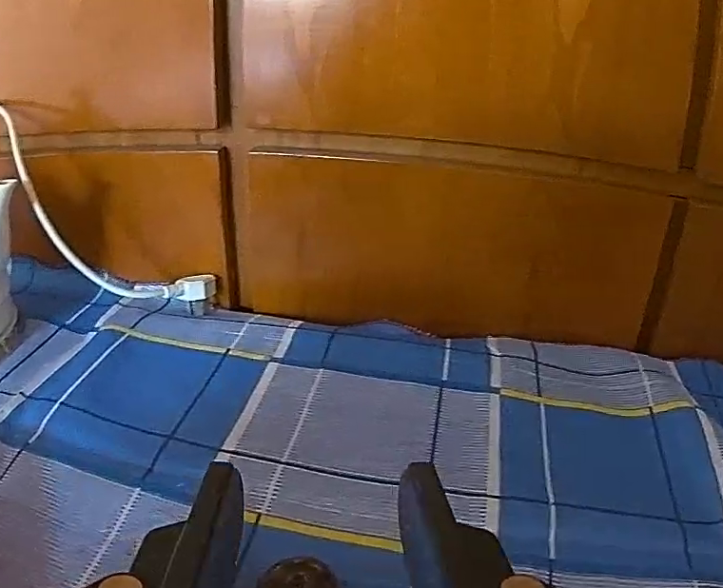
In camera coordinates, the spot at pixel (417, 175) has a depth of four hundred sixty-six millimetres.
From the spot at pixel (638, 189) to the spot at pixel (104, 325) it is four hundred seventy-three millimetres.
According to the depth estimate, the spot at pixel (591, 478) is three hundred fifty-four millimetres from the camera.
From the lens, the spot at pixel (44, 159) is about five hundred three millimetres away.
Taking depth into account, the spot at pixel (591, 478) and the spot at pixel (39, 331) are four hundred seventy-two millimetres apart.
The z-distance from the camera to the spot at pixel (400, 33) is four hundred fourteen millimetres.
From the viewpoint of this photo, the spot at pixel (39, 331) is four hundred seventy-six millimetres away.
